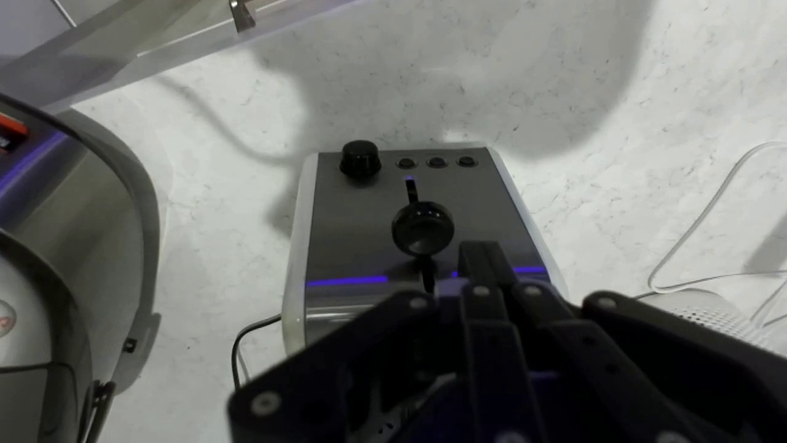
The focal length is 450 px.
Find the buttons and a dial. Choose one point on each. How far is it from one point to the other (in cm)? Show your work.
Buttons: pixel (437, 162), depth ≈ 32.5 cm
Dial: pixel (361, 159), depth ≈ 30.3 cm
Difference across the image ≈ 5.3 cm
Depth difference = 32.5 − 30.3 = 2.2 cm
Total distance = √(difference across the image² + depth difference²) = √(5.3² + 2.2²) = 5.7 cm
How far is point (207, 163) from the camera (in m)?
0.361
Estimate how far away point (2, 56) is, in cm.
40.8
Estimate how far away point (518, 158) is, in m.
0.389
